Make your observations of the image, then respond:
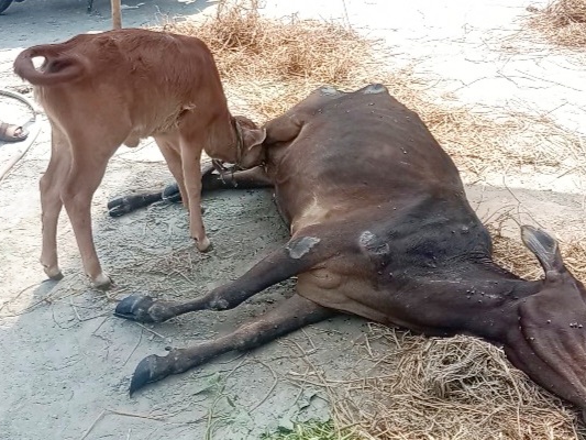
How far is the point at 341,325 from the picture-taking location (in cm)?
347

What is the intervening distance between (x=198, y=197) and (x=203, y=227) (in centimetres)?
21

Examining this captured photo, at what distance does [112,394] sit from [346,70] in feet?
12.4

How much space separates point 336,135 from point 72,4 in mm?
5575

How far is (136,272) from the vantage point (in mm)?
3872

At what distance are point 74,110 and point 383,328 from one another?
1.72m

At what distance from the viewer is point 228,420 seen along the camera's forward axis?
2934mm

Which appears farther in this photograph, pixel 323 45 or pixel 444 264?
pixel 323 45

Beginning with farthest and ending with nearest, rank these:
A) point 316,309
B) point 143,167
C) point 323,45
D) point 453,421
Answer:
point 323,45 → point 143,167 → point 316,309 → point 453,421

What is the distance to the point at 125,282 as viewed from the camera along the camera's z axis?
149 inches

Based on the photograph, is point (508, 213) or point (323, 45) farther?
point (323, 45)

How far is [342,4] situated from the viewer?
7828 mm

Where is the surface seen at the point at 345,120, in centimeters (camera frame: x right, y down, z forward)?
(31, -58, 425)

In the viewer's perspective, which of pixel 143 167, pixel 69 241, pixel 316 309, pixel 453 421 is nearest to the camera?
pixel 453 421

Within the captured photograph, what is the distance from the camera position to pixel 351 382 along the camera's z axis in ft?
10.2

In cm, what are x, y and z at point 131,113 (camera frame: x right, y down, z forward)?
(-77, -50, 347)

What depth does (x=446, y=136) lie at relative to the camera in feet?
17.0

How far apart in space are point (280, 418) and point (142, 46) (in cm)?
186

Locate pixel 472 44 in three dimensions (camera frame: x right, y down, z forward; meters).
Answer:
(1.65, -1.61, 6.72)

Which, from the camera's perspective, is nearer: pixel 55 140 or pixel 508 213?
pixel 55 140

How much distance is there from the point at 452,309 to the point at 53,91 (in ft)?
6.51

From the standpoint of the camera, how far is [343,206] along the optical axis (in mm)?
3724

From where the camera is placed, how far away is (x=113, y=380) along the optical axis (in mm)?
3171
